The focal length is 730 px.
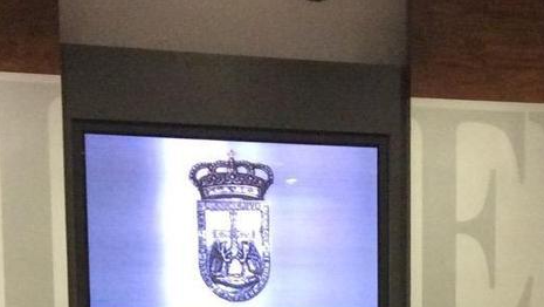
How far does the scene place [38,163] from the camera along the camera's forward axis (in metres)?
3.27

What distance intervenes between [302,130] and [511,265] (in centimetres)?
126

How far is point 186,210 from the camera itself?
3.49m

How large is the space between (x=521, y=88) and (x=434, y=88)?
18.2 inches

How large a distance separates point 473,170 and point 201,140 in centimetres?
135

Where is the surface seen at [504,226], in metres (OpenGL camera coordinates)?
(1.17, -0.37, -3.62)

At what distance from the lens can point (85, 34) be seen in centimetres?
360

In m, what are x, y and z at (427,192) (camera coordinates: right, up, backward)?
(0.77, -0.19, -3.57)

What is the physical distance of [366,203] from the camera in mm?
3631

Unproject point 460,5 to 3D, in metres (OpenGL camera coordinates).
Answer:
(0.94, 0.73, -3.63)

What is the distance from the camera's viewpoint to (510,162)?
11.9 feet

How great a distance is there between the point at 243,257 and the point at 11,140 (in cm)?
116

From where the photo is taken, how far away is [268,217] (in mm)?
3559

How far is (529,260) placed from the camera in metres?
3.63

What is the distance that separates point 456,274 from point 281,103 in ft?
3.96

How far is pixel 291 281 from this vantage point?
3549 mm

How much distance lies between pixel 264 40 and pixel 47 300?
5.29 ft

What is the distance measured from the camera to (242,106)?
3.54 m
